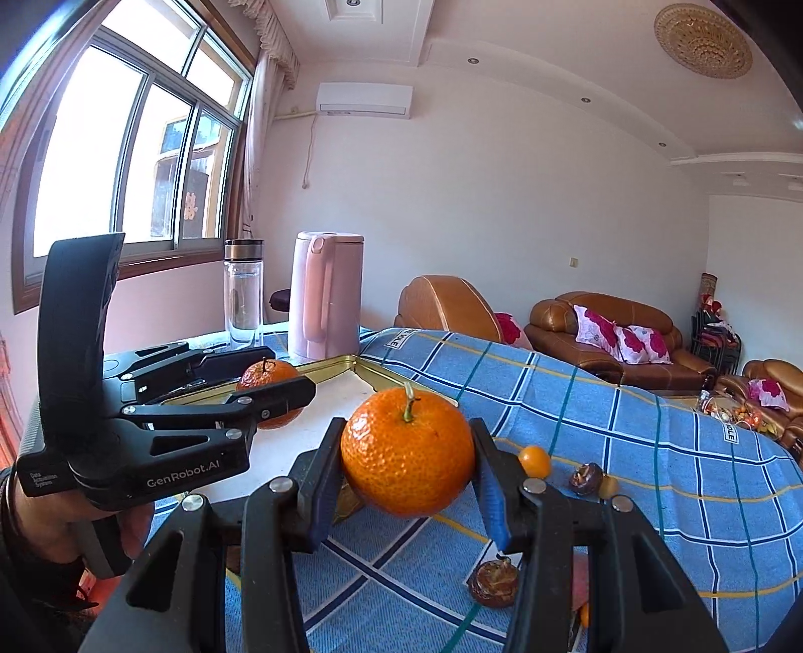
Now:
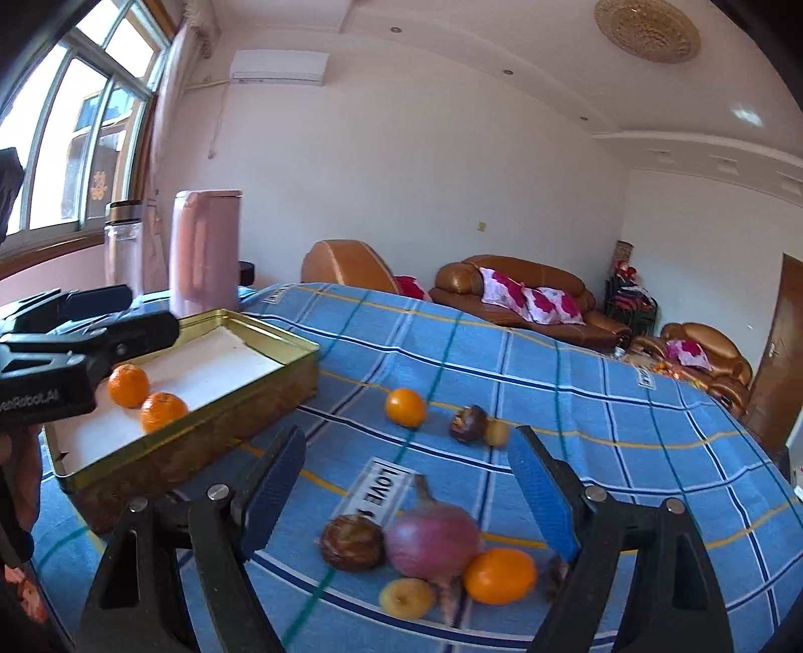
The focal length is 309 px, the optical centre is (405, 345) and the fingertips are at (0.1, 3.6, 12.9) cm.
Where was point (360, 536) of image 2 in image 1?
[506, 578]
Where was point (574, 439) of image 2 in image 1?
[668, 493]
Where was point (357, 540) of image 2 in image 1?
[504, 582]
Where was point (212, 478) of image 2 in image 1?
[361, 525]
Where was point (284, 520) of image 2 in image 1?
[434, 564]
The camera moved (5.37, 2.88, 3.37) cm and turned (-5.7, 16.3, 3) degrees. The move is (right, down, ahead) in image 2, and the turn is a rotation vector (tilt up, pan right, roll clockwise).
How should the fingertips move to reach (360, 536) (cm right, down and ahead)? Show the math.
Match in image 1: (506, 578)
Lens distortion: too large to triangulate
Depth by eye ≈ 14.9 cm
Right of the camera ≈ -2.5 cm
Down from the camera ≈ 10.8 cm
Offset = (right, down, depth) − fingertips = (-2.5, 10.8, 14.9) − (0.1, 3.6, 12.9) = (-2.6, 7.2, 2.0) cm
Is that point where the fingertips would close? no
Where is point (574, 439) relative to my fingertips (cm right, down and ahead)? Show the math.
Match in image 1: (668, 493)
Lens distortion: too large to triangulate
Depth by eye ≈ 29.1 cm
Right of the camera ≈ 18.6 cm
Down from the camera ≈ 10.2 cm
Offset = (right, down, depth) − fingertips = (18.6, 10.2, 29.1) − (0.1, 3.6, 12.9) = (18.5, 6.6, 16.2) cm
Is that point where the fingertips would close? no
